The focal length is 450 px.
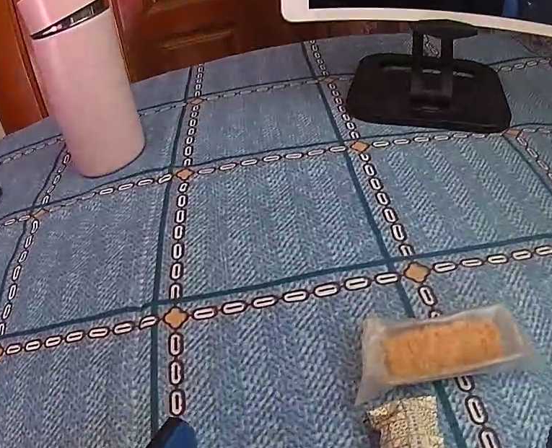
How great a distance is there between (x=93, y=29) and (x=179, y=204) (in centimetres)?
14.5

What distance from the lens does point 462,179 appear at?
10.75 inches

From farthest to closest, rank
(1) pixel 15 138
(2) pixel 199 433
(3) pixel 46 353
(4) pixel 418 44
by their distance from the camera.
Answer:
(1) pixel 15 138, (4) pixel 418 44, (3) pixel 46 353, (2) pixel 199 433

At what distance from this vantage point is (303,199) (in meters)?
0.277

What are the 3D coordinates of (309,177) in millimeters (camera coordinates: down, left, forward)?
(-31, -22, 294)

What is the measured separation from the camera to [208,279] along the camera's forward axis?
23.9 centimetres

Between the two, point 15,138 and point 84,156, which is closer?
point 84,156

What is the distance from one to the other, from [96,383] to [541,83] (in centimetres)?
45.0

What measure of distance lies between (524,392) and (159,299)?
0.188 meters

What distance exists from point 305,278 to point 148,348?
8.8 centimetres

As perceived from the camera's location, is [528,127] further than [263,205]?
Yes

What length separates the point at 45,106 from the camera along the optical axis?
90.3cm

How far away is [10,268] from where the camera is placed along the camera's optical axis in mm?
277

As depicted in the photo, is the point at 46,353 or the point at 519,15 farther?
the point at 519,15

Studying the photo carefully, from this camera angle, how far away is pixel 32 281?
0.863 feet

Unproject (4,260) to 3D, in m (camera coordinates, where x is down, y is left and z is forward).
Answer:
(0.017, 0.205, 0.288)

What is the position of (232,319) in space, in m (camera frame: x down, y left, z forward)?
(0.047, 0.022, 0.216)

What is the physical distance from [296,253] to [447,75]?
206mm

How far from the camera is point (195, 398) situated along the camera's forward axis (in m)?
0.186

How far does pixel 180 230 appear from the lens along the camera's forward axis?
0.272 meters

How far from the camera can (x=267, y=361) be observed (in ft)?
0.638

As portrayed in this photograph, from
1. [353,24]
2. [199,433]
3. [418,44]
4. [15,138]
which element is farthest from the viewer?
[353,24]

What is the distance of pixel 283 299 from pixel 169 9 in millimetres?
811
